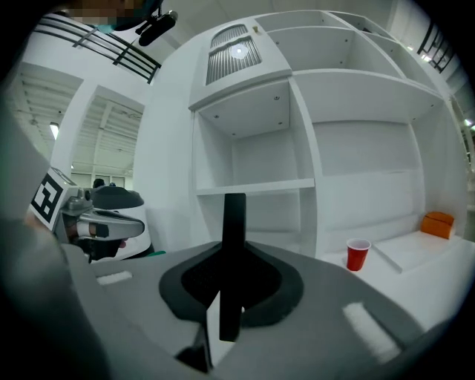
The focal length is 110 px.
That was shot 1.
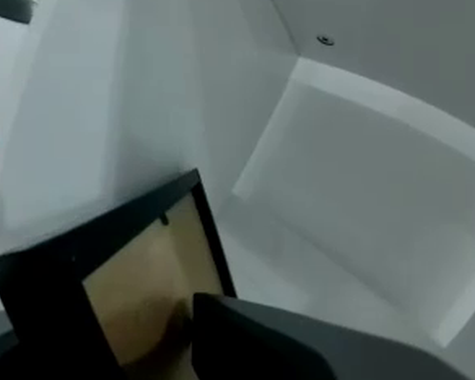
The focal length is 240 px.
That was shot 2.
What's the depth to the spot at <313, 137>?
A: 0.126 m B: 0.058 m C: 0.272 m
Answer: C
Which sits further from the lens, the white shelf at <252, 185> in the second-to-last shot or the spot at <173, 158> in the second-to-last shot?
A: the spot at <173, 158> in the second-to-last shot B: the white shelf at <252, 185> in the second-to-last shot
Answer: A
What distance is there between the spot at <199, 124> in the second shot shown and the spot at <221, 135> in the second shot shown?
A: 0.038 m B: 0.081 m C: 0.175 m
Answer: A
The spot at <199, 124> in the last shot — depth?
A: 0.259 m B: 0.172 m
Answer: B
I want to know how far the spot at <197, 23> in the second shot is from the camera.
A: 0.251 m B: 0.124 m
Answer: B
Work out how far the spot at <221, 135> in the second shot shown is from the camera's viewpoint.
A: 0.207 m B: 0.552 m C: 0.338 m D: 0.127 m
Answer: A
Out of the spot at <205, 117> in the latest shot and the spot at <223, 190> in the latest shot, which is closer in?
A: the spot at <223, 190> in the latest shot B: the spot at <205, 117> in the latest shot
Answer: B
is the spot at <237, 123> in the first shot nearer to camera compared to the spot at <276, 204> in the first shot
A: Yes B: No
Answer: A
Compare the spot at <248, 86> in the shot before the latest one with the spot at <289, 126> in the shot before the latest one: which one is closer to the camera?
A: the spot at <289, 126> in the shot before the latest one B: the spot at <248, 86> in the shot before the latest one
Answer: B
